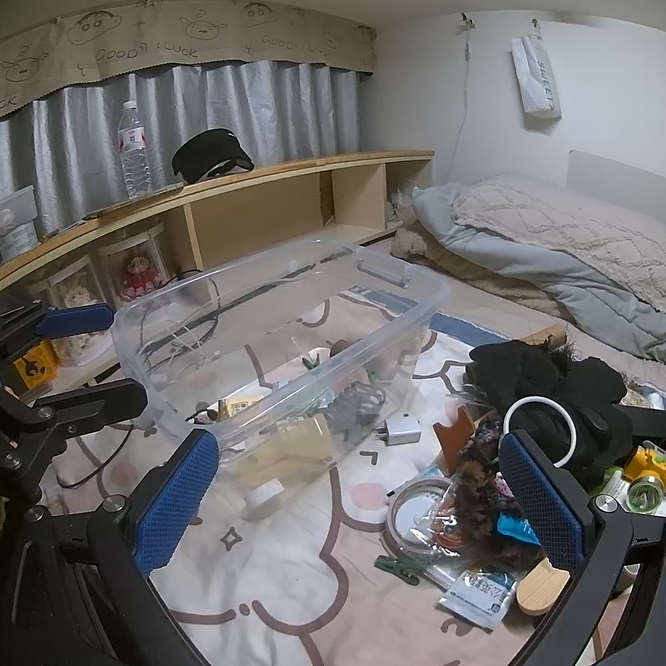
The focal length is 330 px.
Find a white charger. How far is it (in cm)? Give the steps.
Location: (402, 429)
Opposite edges: (377, 433), (420, 427)
Span in the image = √((420 − 377)² + (433 − 427)²) = 43 px
Actual span ≈ 6.1 cm
Distance from the camera = focal length × actual span ÷ span in the image = 330 × 6.1 ÷ 43 = 46.8 cm
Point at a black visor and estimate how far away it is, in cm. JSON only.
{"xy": [210, 154], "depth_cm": 60.1}
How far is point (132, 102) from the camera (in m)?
0.443
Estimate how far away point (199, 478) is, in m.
0.093
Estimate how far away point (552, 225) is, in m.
0.723
